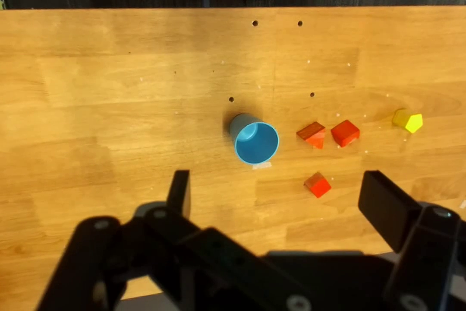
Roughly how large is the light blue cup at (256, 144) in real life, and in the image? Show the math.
Real size: about 9.1 cm
Endpoints: (248, 114), (262, 162)
Size in pixels = sqrt((262 - 248)^2 + (162 - 114)^2) = 50 px
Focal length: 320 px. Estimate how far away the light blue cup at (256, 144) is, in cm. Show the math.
Depth = focal length * real size / size in pixels = 320 * 9.1 / 50 = 58.2 cm
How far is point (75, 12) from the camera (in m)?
0.48
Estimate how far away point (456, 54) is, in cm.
63.3
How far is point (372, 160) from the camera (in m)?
0.69
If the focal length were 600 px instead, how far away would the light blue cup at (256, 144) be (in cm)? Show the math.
Depth = focal length * real size / size in pixels = 600 * 9.1 / 50 = 109.2 cm
